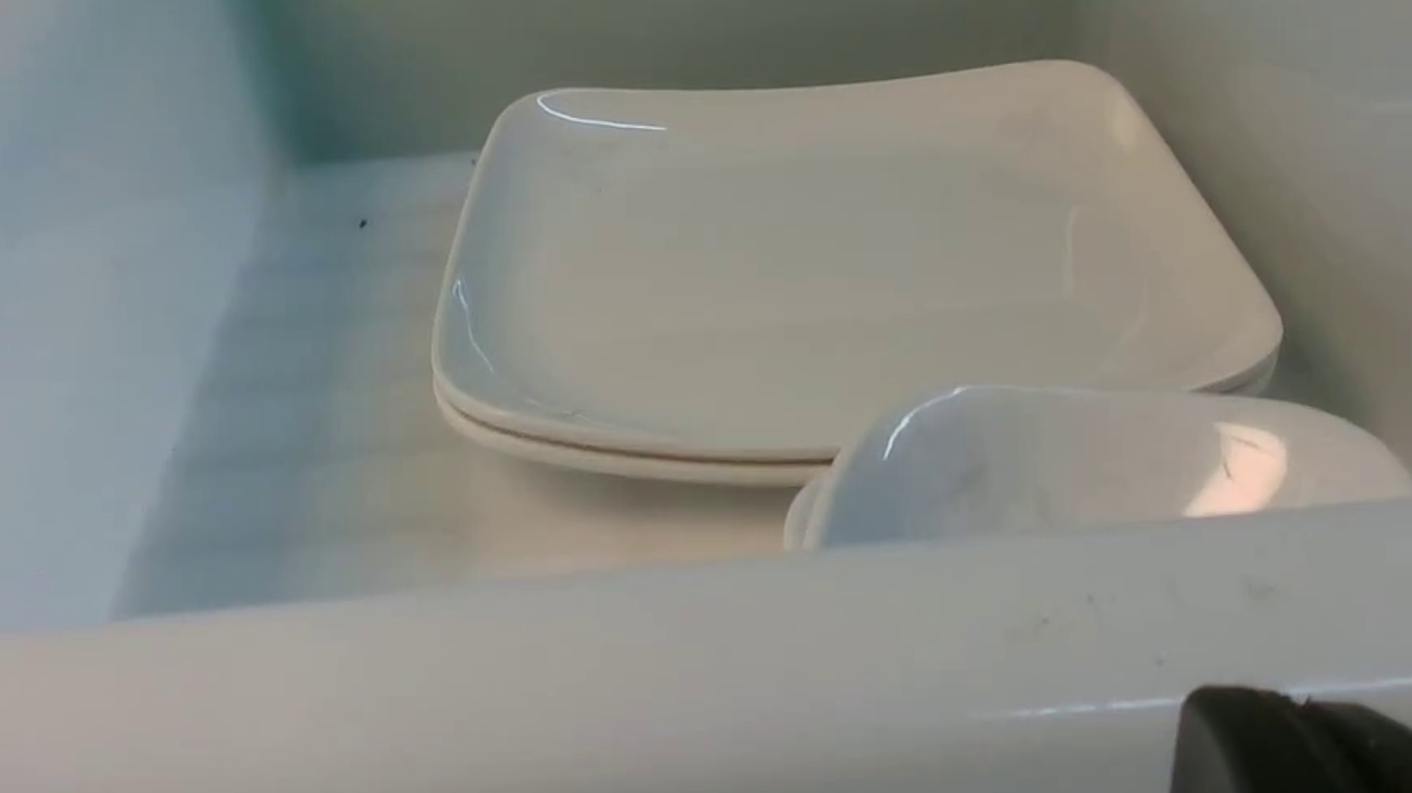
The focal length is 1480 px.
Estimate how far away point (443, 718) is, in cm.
14.3
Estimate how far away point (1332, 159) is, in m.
0.417
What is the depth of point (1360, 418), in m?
0.403
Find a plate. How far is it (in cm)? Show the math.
Position in the image: (755, 261)
Edges: (442, 290), (1232, 244)
Apparent size = √((1232 - 442)² + (290 - 244)²) = 791 px
Actual size ≈ 23.9 cm
Depth = focal length × actual size / apparent size = 1480 × 23.9 / 791 = 44.7 cm
